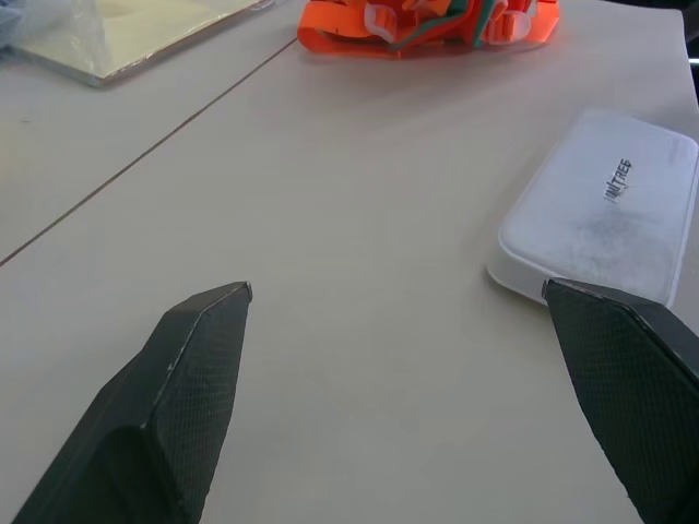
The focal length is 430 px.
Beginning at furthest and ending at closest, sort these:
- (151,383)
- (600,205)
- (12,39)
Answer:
(12,39), (600,205), (151,383)

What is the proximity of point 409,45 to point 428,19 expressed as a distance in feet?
0.11

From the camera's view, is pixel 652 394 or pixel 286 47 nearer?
pixel 652 394

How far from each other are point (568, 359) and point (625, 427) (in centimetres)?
2.1

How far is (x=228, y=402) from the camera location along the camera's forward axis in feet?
0.27

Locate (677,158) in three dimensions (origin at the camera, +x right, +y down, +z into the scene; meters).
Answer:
(0.205, -0.066, 0.265)

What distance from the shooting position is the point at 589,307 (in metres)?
0.08

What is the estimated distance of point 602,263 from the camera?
7.93 inches

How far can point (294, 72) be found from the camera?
0.38 meters

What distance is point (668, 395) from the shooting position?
6.2cm

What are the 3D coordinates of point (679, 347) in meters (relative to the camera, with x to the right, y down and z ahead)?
(0.050, 0.013, 0.064)

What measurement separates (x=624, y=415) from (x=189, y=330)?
0.242 feet

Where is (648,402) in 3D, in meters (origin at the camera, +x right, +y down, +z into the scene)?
(0.046, 0.022, 0.066)

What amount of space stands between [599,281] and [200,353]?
0.605 feet

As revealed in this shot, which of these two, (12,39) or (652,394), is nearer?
(652,394)

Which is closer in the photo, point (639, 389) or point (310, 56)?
point (639, 389)

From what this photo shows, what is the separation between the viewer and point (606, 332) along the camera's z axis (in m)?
0.08

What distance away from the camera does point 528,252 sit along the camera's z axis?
0.677 ft

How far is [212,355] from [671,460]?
73 mm

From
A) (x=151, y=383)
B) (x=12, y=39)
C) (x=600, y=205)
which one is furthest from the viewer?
(x=12, y=39)

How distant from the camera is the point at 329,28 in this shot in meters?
0.39

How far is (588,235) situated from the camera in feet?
0.70

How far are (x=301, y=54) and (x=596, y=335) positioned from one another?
39.1 cm
